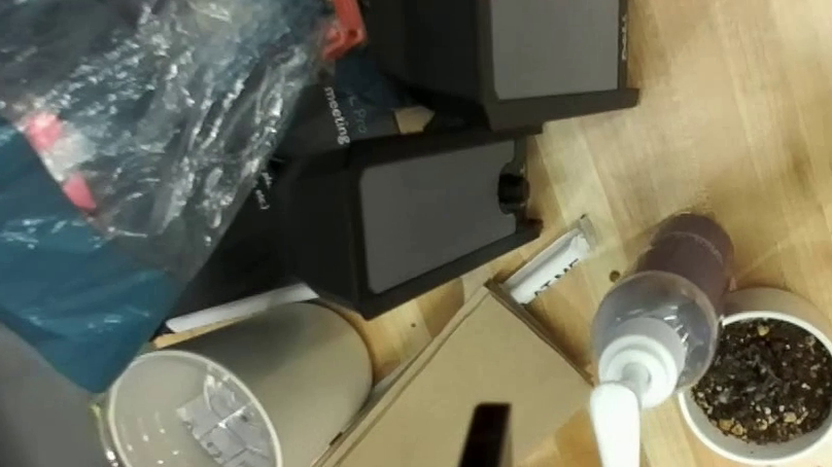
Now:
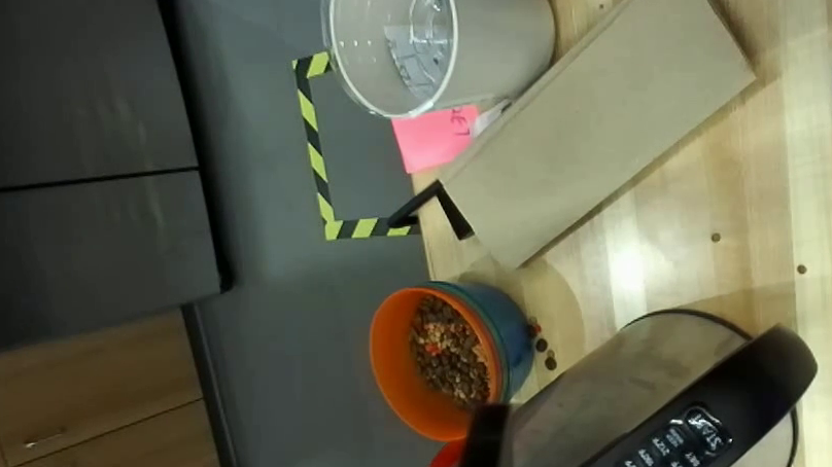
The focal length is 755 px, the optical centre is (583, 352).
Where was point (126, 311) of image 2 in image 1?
out of view
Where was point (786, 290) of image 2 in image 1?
out of view
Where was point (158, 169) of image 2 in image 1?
out of view
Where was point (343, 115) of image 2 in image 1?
hidden
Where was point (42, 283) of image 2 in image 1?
out of view
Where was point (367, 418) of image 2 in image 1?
out of view
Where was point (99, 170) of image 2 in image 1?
out of view
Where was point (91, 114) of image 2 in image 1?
out of view
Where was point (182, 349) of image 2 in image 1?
out of view
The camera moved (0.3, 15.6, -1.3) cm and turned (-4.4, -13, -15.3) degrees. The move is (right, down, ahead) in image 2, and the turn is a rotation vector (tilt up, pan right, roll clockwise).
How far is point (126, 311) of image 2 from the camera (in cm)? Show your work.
Same point in image 1: out of view, so can't triangulate
Depth by eye ≈ 202.3 cm
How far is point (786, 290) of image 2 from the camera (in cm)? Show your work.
Same point in image 1: out of view, so can't triangulate
Depth by eye ≈ 47.7 cm
